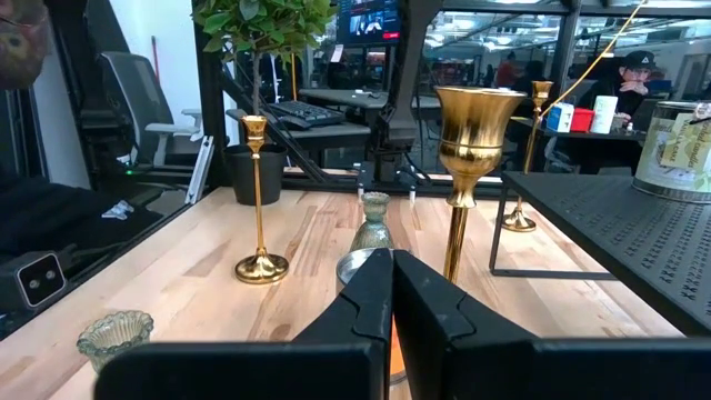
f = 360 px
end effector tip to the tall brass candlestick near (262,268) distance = 374 millimeters.
